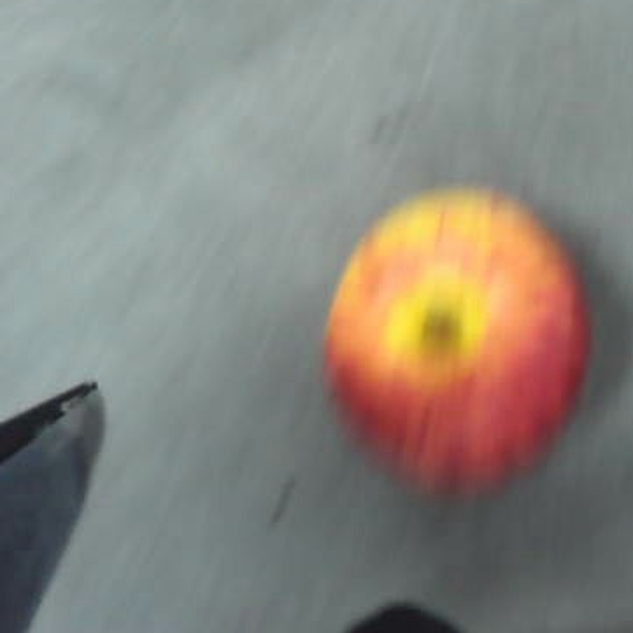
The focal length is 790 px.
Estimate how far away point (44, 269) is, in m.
0.27
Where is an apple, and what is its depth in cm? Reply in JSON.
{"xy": [458, 318], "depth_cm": 18.9}
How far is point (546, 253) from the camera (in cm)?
19.4
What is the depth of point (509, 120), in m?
0.27
